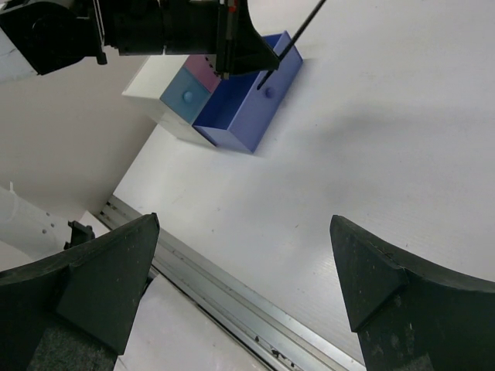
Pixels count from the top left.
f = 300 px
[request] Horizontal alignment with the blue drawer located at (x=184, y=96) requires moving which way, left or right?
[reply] left
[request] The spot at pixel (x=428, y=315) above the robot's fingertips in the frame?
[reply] no
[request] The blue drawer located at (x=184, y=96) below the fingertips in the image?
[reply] no
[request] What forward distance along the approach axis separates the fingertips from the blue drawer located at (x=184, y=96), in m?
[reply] 0.386 m
